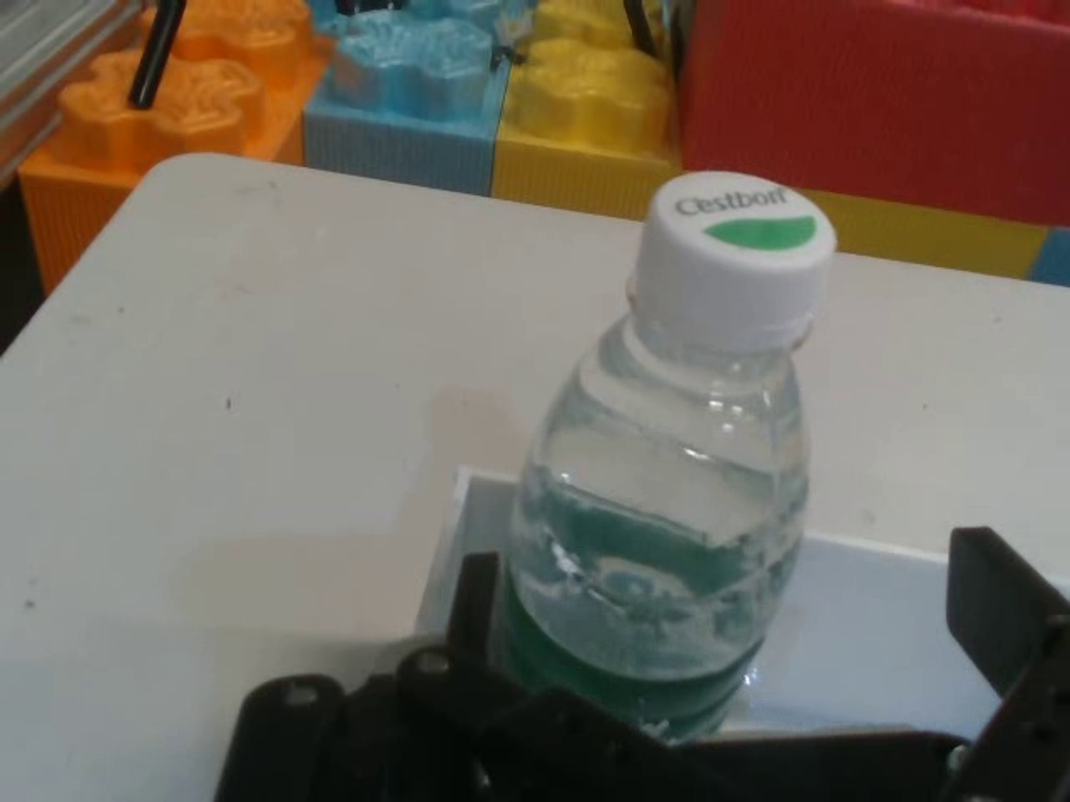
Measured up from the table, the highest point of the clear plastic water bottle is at 187 millimetres.
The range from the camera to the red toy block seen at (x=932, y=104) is 757 millimetres.
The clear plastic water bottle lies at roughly 190 millimetres from the camera.
